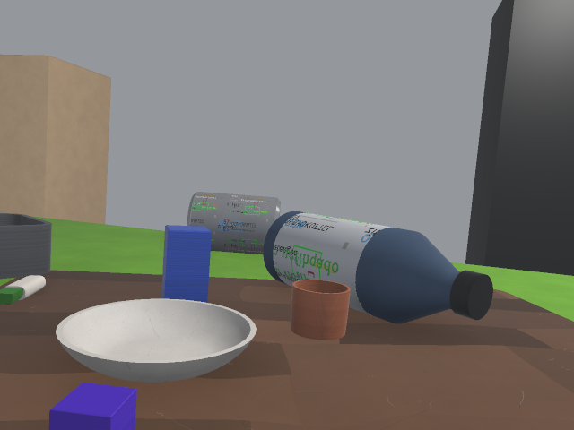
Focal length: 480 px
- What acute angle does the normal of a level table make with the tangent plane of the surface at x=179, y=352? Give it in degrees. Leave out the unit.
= 90
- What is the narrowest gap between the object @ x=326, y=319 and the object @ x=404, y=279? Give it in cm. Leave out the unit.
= 1.5
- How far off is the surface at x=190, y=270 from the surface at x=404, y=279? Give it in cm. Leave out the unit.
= 14.4
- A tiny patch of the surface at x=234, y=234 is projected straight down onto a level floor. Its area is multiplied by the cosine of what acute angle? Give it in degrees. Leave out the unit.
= 75
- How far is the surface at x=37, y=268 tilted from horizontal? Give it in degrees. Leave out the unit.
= 90
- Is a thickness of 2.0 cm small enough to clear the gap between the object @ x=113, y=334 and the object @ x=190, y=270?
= no
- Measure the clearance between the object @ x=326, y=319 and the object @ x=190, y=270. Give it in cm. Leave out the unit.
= 5.6
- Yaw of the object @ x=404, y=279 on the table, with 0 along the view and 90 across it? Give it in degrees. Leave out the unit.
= 39
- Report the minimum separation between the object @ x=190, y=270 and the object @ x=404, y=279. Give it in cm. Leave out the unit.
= 8.6
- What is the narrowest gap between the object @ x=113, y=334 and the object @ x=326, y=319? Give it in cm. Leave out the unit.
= 4.5
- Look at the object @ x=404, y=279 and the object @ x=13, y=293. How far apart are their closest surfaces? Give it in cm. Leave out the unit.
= 17.9
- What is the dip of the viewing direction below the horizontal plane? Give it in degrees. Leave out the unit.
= 5
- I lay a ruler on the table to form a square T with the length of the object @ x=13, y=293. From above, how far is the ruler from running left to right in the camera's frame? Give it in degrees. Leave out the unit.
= 5
